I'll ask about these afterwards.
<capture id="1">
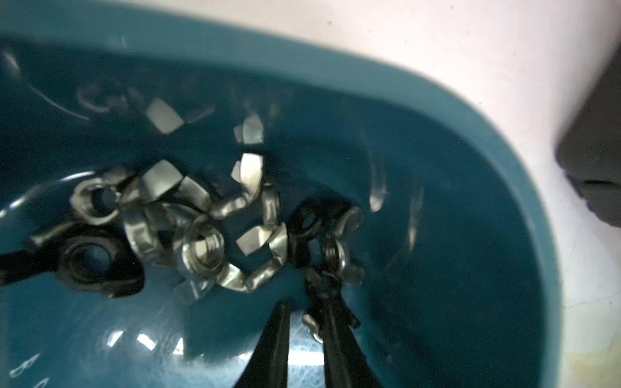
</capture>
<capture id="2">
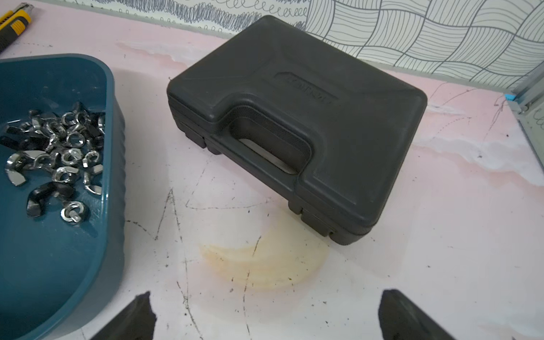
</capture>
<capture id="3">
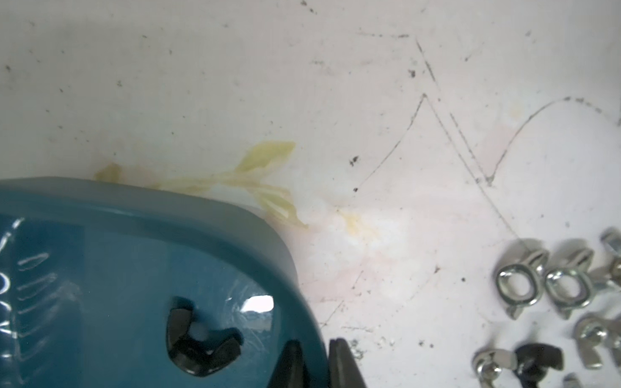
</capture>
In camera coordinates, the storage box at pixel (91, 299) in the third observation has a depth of 14.2 cm.
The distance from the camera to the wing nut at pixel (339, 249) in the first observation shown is 8.9 cm.
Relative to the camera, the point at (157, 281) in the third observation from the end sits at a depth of 8.4 cm.
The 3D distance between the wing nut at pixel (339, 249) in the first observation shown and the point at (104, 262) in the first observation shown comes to 8.5 cm.
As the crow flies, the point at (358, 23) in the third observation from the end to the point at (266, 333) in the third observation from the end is 12.5 cm.
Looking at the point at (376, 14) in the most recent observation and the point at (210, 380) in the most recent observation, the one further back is the point at (210, 380) in the most recent observation.
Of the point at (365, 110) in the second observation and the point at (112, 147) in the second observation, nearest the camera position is the point at (112, 147) in the second observation.
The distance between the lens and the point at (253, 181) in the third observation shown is 13.9 cm.
